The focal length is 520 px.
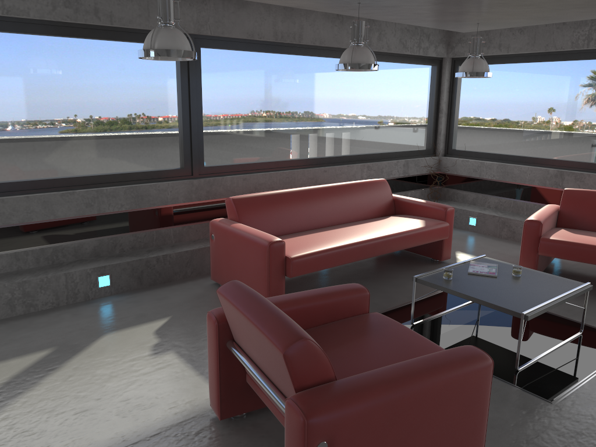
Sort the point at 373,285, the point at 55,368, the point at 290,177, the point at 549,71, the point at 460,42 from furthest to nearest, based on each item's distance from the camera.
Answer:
the point at 460,42, the point at 549,71, the point at 290,177, the point at 373,285, the point at 55,368

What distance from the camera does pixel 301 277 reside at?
5435 mm

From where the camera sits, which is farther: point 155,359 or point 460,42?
point 460,42

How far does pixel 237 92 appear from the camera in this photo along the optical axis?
584cm

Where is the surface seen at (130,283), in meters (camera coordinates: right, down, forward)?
(-1.62, 0.58, 4.99)

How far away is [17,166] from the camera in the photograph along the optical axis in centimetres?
460

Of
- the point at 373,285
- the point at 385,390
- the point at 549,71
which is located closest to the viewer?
the point at 385,390

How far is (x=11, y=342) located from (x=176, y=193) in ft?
7.06

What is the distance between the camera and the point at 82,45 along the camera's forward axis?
15.6ft

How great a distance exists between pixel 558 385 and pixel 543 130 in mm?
4547

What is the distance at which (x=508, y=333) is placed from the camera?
419 centimetres

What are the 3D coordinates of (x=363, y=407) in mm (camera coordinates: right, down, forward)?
(262, 738, 2068)

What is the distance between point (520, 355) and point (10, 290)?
4108mm

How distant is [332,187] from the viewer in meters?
5.80

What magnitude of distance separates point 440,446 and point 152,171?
4.00 m

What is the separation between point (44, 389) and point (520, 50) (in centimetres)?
674

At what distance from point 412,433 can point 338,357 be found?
0.61 metres

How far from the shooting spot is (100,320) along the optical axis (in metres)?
4.32

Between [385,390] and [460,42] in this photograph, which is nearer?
[385,390]

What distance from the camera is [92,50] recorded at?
189 inches

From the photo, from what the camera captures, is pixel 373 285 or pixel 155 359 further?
pixel 373 285

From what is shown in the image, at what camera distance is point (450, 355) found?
2.40 meters

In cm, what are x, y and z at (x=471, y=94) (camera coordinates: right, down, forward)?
(260, -194, 776)
